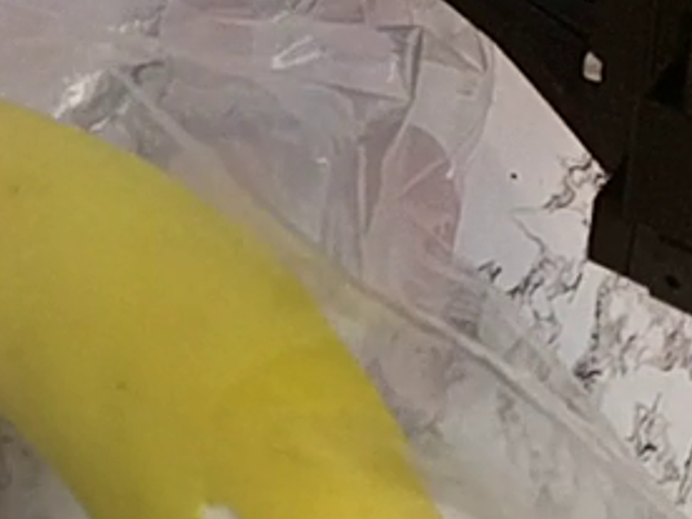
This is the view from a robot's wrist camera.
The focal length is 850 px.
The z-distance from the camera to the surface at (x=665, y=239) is one hundred forty-three millimetres.
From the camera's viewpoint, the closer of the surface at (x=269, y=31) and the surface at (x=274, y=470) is the surface at (x=274, y=470).
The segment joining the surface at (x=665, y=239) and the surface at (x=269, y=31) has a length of one hundred forty-seven millimetres.
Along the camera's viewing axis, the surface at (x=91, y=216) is eighty-nine millimetres out.
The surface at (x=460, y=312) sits two hundred fifty-two millimetres from the camera.
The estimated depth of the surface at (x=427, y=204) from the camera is two hundred sixty-one millimetres.
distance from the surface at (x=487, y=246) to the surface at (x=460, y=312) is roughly twenty-nine millimetres
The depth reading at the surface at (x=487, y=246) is two hundred seventy millimetres.
